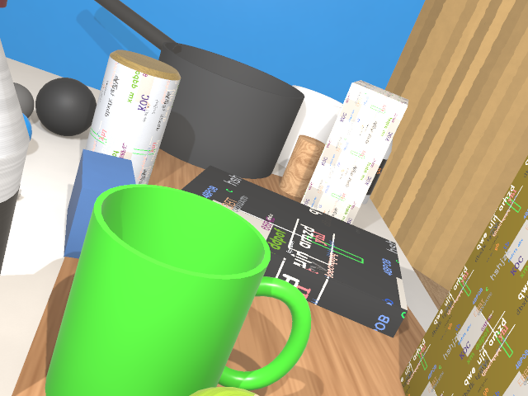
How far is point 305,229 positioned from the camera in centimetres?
50.3

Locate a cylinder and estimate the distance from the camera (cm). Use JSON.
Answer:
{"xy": [301, 166], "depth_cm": 65.9}

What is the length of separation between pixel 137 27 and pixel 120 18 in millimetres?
33

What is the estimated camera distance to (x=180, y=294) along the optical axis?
0.209 meters

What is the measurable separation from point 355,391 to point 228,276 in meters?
0.180

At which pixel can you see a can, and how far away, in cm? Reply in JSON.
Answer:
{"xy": [134, 110], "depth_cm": 45.8}

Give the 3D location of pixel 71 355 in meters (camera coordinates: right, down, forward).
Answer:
(-0.087, 0.071, 0.233)

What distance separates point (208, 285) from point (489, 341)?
0.578ft

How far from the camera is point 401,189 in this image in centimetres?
309.4

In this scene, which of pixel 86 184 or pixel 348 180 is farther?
pixel 348 180

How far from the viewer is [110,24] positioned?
889 millimetres

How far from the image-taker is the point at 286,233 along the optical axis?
0.478 metres

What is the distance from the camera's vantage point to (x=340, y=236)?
1.708 ft

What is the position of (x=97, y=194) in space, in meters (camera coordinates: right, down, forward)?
(-0.113, -0.003, 0.353)

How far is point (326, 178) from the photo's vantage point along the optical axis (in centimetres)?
58.3

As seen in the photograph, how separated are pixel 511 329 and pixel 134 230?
209 millimetres

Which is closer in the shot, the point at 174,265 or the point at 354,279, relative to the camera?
the point at 174,265

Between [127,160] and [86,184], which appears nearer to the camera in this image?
[86,184]

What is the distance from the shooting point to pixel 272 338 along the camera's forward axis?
367 mm
